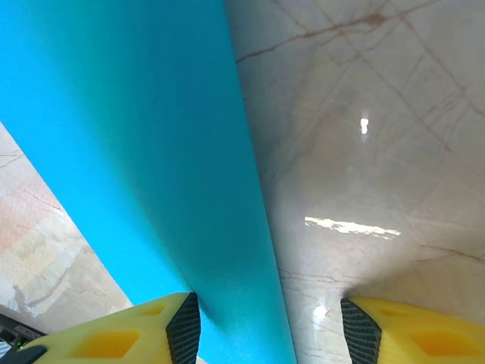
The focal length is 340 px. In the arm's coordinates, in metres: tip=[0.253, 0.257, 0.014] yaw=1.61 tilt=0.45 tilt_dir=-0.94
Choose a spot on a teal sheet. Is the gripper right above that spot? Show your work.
Teal sheet: pixel (122, 106)
Spot straight below the gripper: (280, 292)
Error right in the picture: about -0.036 m
Error up in the picture: about 0.053 m
Picture right, in the arm's axes = (cos(yaw), sin(yaw)) = (cos(1.61), sin(1.61)) = (-0.039, 0.999)
Picture up, in the arm's axes = (-sin(yaw), cos(yaw)) = (-0.999, -0.039)
Move = error right * picture right + error up * picture up = -0.036 * (-0.039, 0.999) + 0.053 * (-0.999, -0.039) = (-0.052, -0.038) m
New position = tip + move = (0.253, 0.257) + (-0.052, -0.038) = (0.201, 0.219) m
Length of the move = sqrt((-0.052)^2 + (-0.038)^2) = 0.064 m
Lined up (within 0.02 m)? 0.064 >= 0.02, so no
